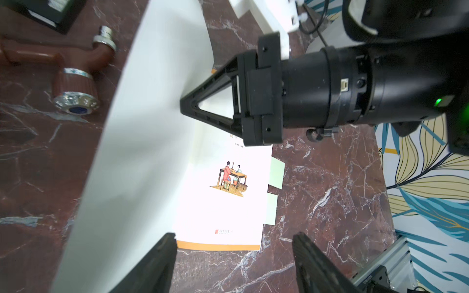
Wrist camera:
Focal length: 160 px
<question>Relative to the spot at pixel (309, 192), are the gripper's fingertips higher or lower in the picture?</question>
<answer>lower</answer>
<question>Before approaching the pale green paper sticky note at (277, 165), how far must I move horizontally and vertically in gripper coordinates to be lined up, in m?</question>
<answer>0.089 right, 0.097 down</answer>
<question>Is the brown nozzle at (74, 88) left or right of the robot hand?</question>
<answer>left</answer>
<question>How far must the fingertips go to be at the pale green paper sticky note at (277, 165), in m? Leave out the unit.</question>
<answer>0.256</answer>
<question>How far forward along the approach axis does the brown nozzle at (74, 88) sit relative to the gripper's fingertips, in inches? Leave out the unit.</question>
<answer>4.3</answer>
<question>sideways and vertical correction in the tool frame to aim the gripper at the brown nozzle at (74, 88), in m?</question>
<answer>0.161 left, 0.062 up</answer>
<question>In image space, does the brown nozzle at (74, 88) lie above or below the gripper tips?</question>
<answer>above</answer>
